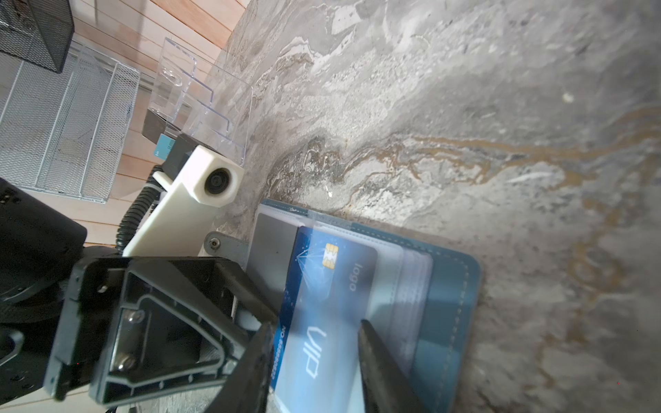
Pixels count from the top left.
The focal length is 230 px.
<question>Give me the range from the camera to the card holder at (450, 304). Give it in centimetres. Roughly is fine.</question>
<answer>~8 cm</answer>
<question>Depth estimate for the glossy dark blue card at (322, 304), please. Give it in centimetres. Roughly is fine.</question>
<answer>~11 cm</answer>
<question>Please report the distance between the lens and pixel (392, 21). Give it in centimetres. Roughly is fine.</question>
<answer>~13 cm</answer>
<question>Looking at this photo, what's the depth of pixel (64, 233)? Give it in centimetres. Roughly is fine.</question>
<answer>~16 cm</answer>
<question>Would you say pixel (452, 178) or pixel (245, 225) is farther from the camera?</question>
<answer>pixel (245, 225)</answer>
